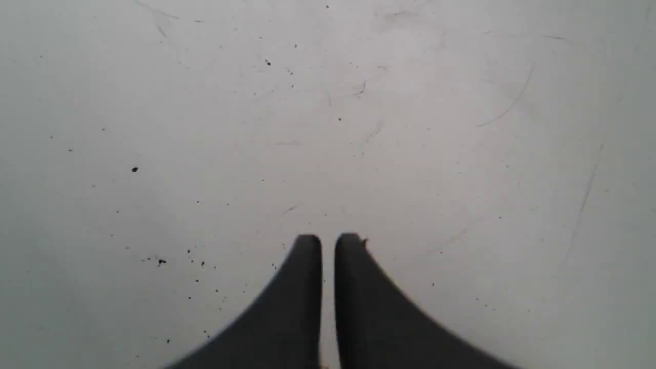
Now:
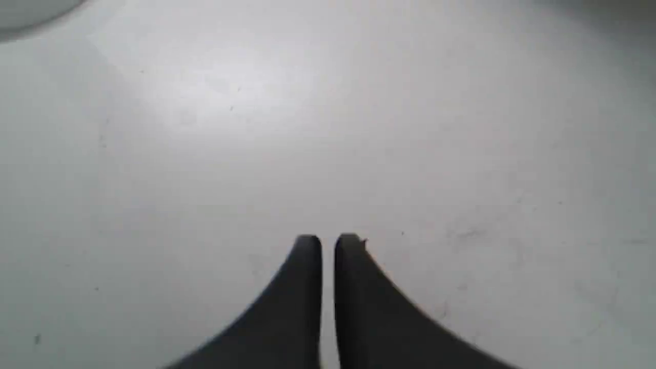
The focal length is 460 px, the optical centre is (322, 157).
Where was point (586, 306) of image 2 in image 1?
[494, 101]
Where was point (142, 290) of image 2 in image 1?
[26, 48]
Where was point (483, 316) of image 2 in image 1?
[396, 104]
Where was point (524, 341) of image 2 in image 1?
[431, 129]
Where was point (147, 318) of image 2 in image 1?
[34, 78]
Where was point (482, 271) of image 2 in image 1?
[402, 60]
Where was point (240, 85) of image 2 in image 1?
out of view
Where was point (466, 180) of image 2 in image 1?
out of view
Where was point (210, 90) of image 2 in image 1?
out of view
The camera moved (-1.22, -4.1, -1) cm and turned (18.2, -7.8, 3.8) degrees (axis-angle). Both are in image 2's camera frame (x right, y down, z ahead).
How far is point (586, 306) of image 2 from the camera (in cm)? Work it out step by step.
In image 1: (494, 101)
Lens distortion: small
With the camera's turn undone = (494, 101) rotated by (-18.2, 7.8, -3.8) degrees = (572, 235)
Disparity in y = 235 − 306 = -71 px
Pixels from centre = 235 − 157 = 78 px
Depth = (focal length × move down − pixels from centre × move ahead) ÷ disparity = (460 × (-4.1) − 78 × (-1)) ÷ (-71) = (-1886 − (-78)) ÷ (-71) = -1808 ÷ (-71) = 25.5 cm
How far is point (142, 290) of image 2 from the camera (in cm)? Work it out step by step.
In image 1: (26, 48)
Lens distortion: small
With the camera's turn undone = (26, 48) rotated by (-18.2, 7.8, -3.8) degrees = (111, 215)
Disparity in y = 215 − 290 = -75 px
Pixels from centre = 215 − 157 = 58 px
Depth = (focal length × move down − pixels from centre × move ahead) ÷ disparity = (460 × (-4.1) − 58 × (-1)) ÷ (-75) = (-1886 − (-58)) ÷ (-75) = -1828 ÷ (-75) = 24.4 cm
